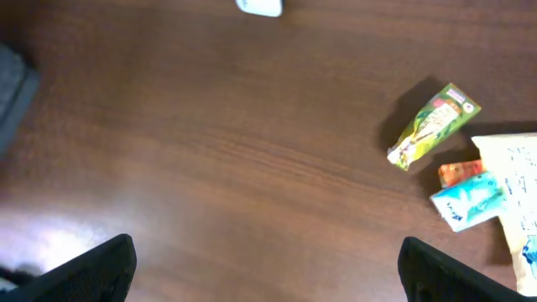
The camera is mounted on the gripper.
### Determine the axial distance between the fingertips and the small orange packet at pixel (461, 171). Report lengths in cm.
26.3 cm.

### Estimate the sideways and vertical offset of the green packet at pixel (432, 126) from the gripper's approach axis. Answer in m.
0.229 m right, 0.055 m down.

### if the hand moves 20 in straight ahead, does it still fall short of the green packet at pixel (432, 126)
No.

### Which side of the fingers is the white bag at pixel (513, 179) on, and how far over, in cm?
31.8 cm right.

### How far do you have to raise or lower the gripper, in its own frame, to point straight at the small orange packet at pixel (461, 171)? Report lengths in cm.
11.4 cm down.

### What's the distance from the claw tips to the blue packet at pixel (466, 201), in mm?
364 mm.

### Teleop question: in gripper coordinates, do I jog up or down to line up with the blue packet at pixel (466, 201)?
Down.

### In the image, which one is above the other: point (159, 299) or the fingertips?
The fingertips.

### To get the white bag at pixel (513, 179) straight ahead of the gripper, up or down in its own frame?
Down.

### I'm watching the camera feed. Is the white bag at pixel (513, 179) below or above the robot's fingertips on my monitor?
Above.

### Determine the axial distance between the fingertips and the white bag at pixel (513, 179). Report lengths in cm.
23.1 cm.

